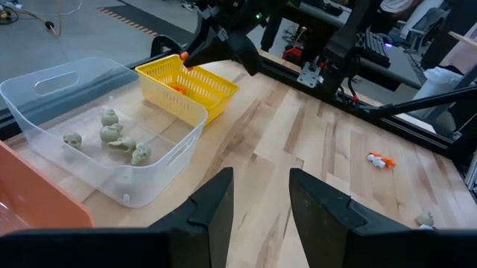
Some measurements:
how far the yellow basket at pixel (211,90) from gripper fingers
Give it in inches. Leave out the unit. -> 15.2
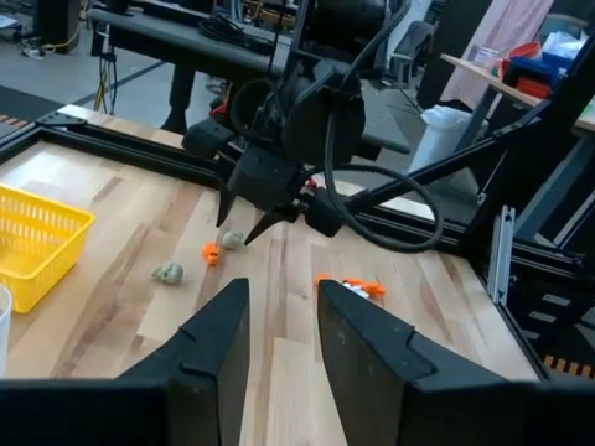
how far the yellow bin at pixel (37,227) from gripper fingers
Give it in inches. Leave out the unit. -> 15.4
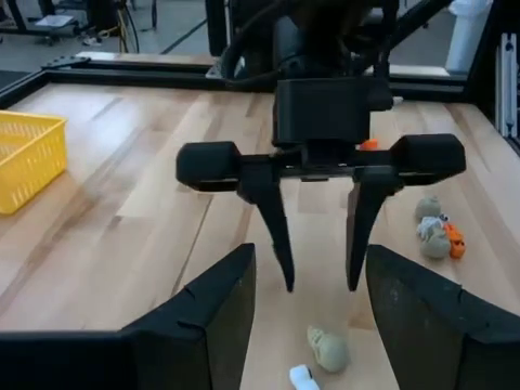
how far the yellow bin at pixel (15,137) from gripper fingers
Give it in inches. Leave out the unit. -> 17.0
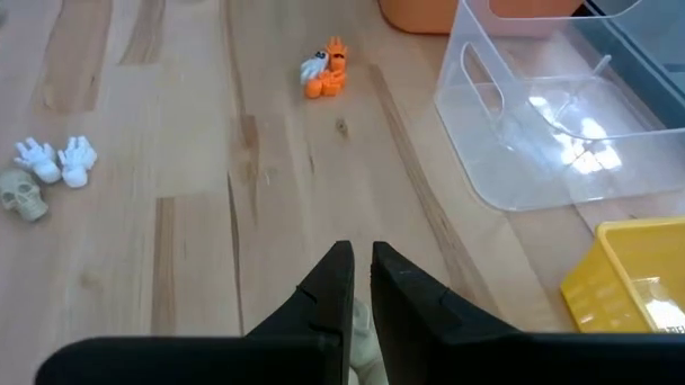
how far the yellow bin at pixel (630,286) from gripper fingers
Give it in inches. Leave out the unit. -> 5.2
